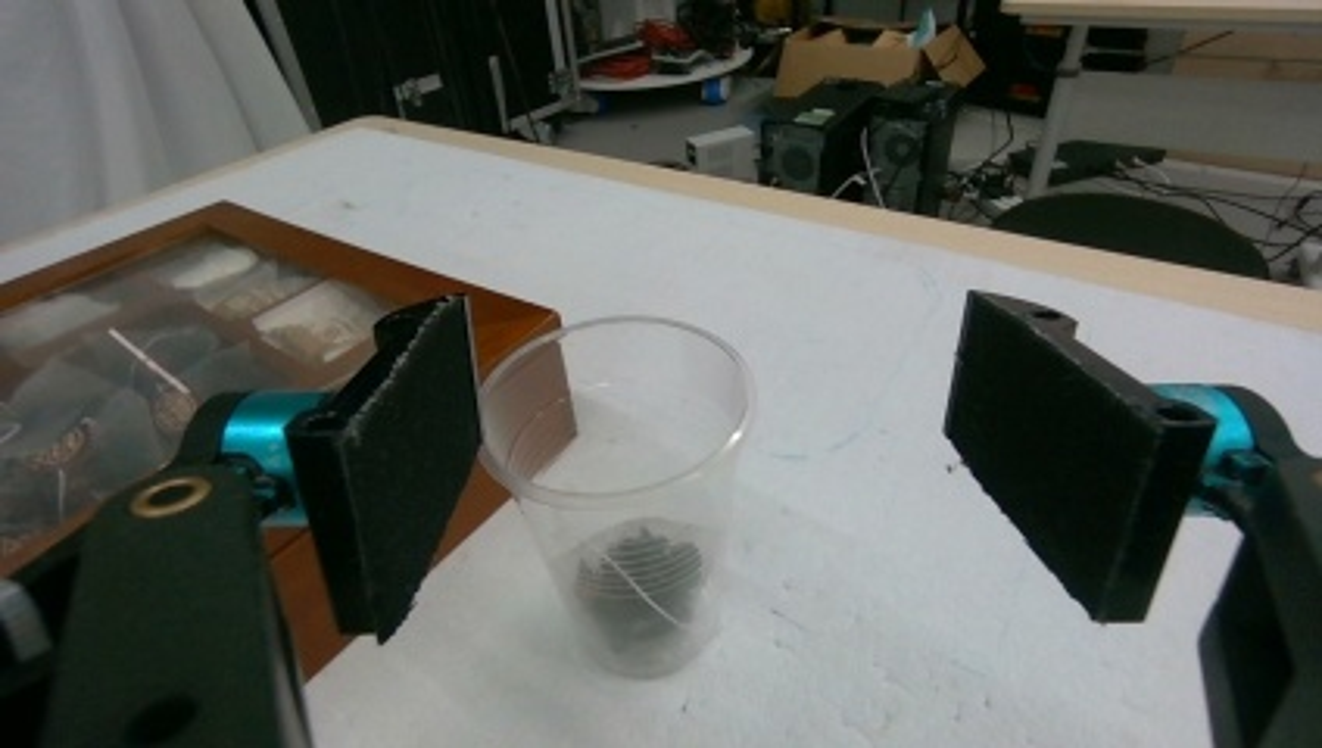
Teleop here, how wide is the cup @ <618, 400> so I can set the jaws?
5.2 centimeters
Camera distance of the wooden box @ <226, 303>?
30.6 centimeters
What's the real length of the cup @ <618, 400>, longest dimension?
10.5 centimeters
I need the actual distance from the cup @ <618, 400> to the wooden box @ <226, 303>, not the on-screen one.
21.3 centimeters
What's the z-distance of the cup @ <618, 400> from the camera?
20.8 centimeters
